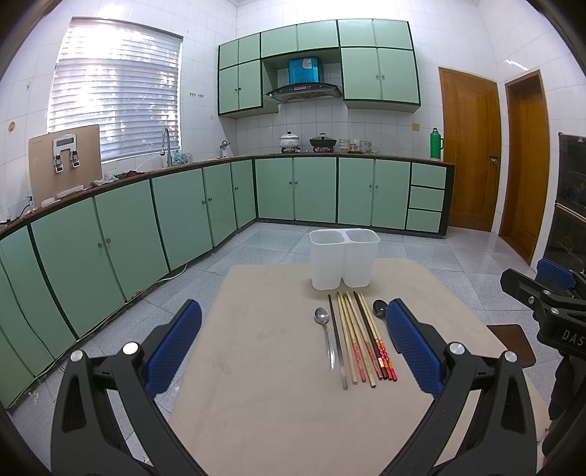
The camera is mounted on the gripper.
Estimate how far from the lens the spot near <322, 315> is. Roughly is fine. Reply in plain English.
The spot near <322, 315> has a depth from the camera of 0.4 metres.
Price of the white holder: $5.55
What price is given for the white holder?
The white holder is priced at $5.55.
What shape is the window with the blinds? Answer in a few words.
A tall rectangle
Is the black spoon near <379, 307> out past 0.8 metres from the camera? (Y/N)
N
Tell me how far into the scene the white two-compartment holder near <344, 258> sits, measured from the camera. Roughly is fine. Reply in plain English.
The white two-compartment holder near <344, 258> appears at a camera distance of 0.5 metres.
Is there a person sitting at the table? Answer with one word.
No
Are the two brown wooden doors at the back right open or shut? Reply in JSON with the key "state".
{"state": "shut"}
